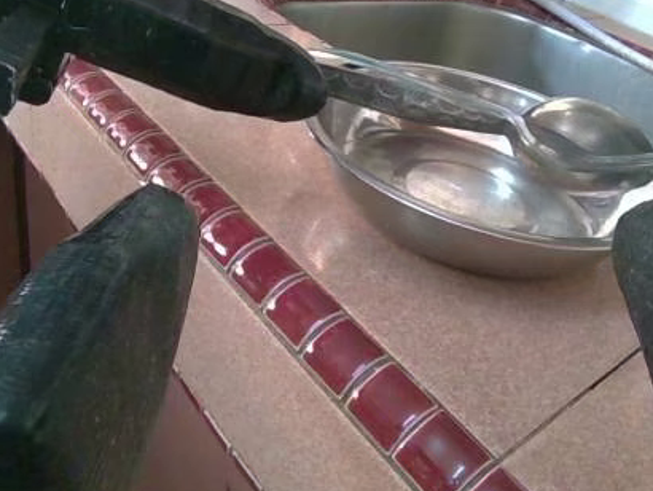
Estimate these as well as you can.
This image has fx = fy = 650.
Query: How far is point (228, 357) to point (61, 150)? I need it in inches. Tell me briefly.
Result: About 6.1 inches apart.
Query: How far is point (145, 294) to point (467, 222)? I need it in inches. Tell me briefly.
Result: About 5.5 inches apart.
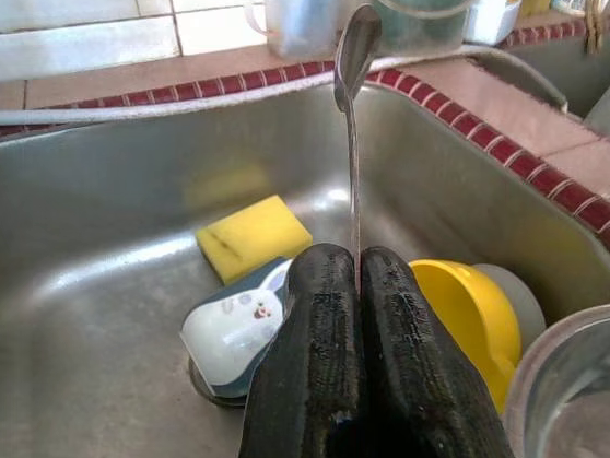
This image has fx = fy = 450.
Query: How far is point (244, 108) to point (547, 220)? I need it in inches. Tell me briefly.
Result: About 9.7 inches apart.
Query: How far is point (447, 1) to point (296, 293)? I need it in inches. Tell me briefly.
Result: About 14.9 inches apart.
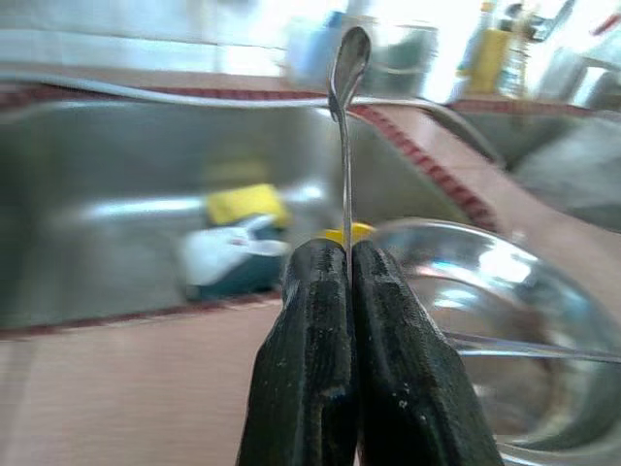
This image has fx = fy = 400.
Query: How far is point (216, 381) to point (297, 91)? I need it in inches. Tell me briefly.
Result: About 16.3 inches apart.
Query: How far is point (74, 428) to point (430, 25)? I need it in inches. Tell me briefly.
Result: About 22.1 inches apart.
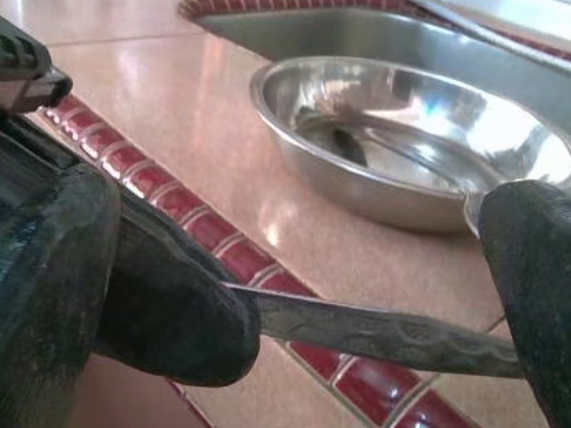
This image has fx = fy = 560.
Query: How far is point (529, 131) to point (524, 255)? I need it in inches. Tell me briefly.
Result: About 7.9 inches apart.
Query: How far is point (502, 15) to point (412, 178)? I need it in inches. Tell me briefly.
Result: About 19.0 inches apart.
